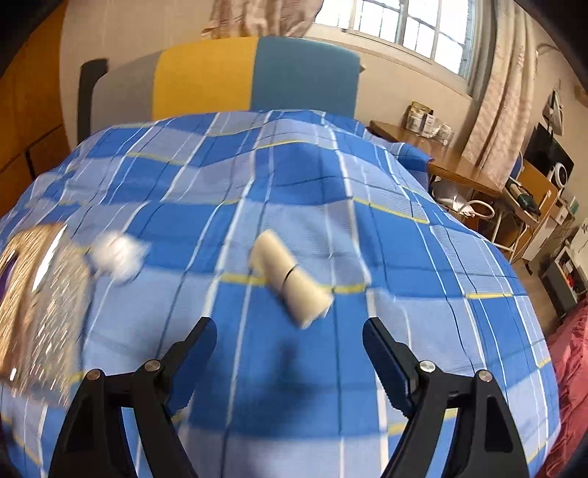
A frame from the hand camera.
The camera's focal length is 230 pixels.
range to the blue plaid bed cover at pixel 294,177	384 mm
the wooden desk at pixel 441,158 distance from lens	679 mm
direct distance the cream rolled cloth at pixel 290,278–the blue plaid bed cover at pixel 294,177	238 mm
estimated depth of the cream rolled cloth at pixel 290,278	210 mm
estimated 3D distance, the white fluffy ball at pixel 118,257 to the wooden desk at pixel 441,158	1005 mm
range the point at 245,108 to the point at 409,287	740 mm
